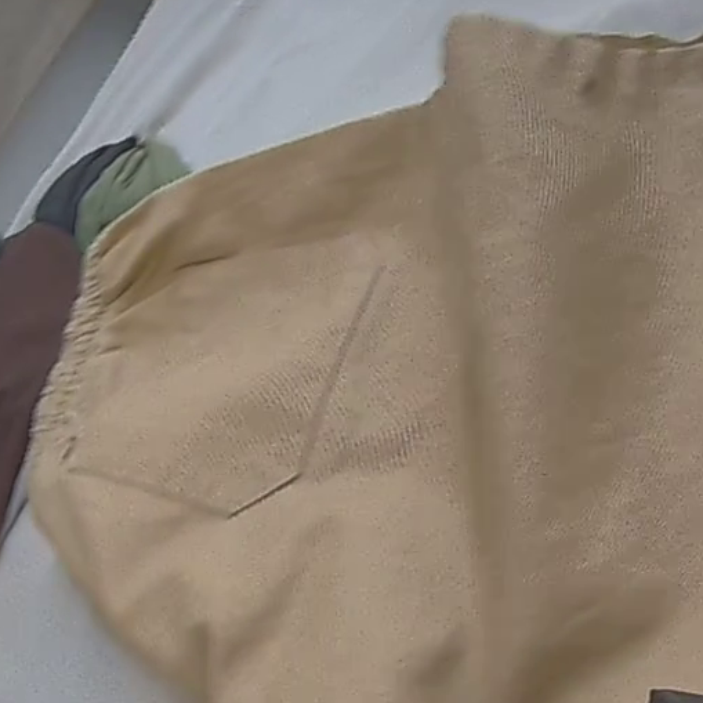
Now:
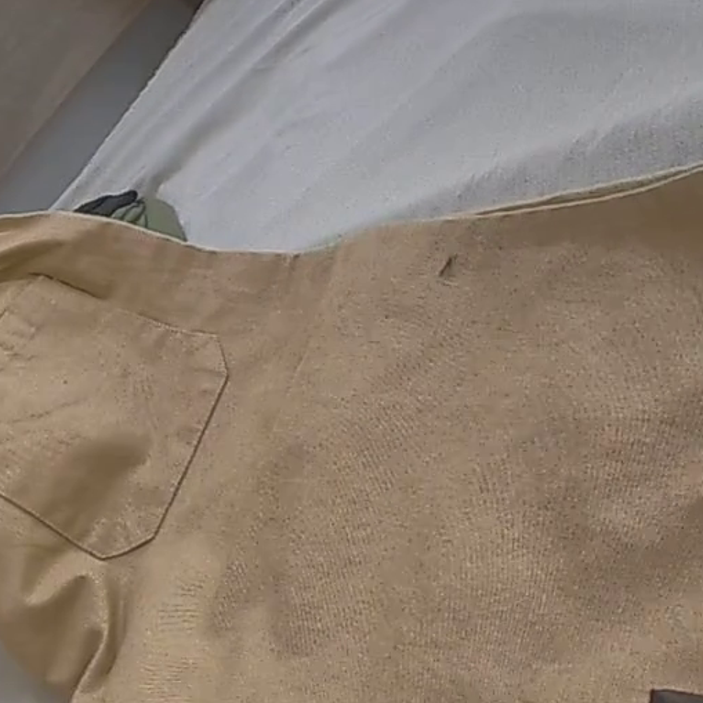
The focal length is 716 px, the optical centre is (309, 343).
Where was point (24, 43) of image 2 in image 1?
[6, 8]
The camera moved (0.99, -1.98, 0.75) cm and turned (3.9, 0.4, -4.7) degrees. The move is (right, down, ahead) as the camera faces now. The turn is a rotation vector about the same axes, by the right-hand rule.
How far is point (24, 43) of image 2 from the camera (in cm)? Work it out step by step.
Match in image 1: (6, 8)
Lens distortion: too large to triangulate
Depth by eye ≈ 110.6 cm
